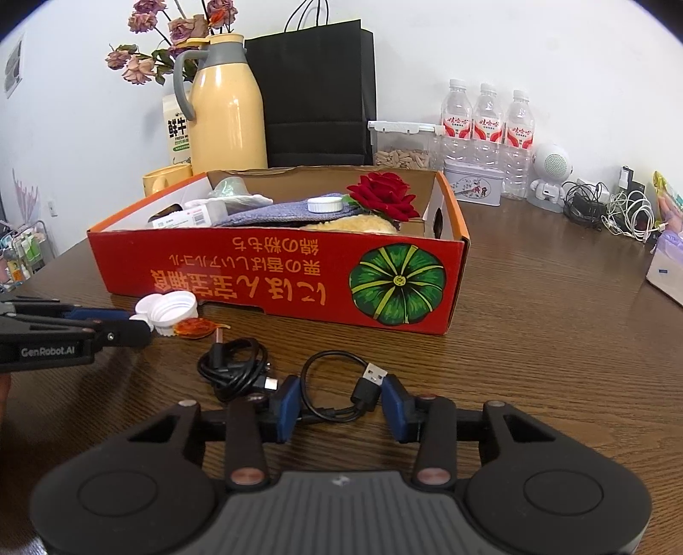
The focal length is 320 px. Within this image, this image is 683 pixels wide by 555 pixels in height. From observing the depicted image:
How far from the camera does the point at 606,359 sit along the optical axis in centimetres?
18.1

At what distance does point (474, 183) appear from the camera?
1.560 ft

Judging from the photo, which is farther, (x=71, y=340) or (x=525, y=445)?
(x=71, y=340)

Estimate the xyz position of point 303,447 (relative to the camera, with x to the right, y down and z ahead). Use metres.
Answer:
(-0.019, 0.069, 0.146)

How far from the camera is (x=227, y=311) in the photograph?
0.776 ft

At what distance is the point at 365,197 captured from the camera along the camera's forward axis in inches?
9.33

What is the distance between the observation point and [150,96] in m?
0.652

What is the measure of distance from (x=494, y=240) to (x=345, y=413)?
30.7cm

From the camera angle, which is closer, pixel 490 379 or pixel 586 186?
pixel 490 379

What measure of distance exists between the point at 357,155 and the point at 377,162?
4.1 cm

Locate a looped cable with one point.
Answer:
(342, 384)

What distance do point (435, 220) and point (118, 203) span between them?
114.2 cm

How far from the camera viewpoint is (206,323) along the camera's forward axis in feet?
0.701

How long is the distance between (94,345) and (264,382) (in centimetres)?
10.3

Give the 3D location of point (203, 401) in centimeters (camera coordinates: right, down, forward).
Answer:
(-8.1, 5.4, 16.8)

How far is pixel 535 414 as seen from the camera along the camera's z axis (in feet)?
0.500

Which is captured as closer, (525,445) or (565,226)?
(525,445)

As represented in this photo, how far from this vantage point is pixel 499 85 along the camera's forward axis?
1.498 feet
